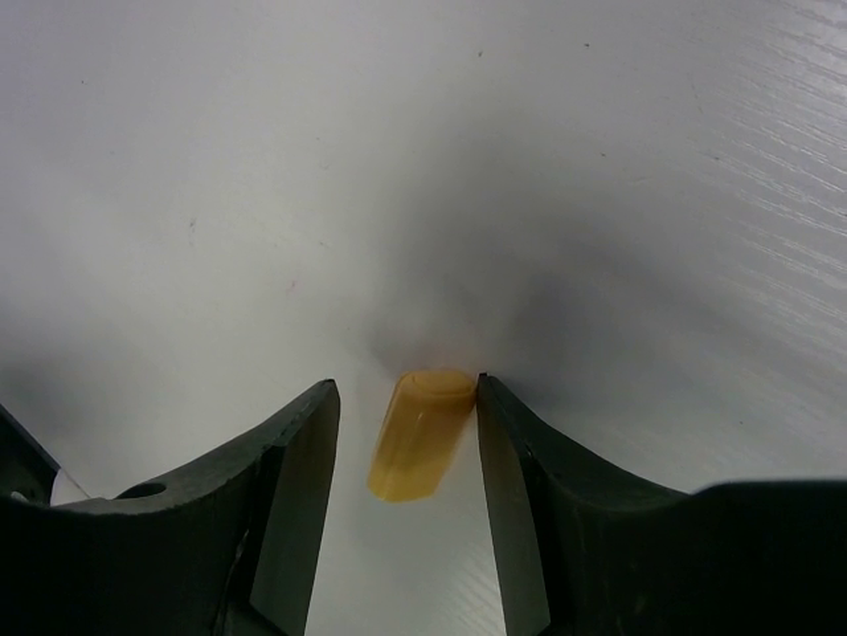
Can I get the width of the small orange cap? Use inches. 0.9 inches
